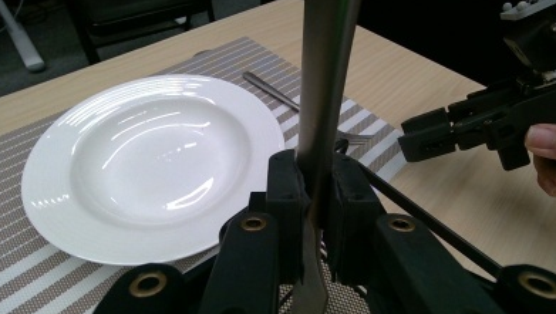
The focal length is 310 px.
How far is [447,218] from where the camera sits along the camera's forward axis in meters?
0.277

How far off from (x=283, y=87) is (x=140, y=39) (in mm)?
1483

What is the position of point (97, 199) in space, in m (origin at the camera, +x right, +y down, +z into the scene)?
(-0.148, 0.035, 0.254)

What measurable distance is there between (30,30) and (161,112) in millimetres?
1852

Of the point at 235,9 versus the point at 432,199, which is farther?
the point at 235,9

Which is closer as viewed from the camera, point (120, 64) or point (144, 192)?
point (144, 192)

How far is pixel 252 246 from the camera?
0.207ft

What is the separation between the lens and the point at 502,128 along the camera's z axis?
8.17 inches

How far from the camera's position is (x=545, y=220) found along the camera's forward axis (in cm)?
27.9

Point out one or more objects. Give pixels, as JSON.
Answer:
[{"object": "upright metal utensil", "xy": [323, 83]}]

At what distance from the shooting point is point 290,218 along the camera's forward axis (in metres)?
0.077

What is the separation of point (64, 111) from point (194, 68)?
0.507 feet

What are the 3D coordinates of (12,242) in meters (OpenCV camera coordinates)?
(-0.207, 0.067, 0.243)

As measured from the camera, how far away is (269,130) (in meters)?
0.291

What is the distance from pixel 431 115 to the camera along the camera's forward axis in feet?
0.911

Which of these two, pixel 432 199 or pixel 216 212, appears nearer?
pixel 216 212

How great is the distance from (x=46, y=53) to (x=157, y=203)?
1687 millimetres

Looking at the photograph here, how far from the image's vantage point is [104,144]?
29.2 cm
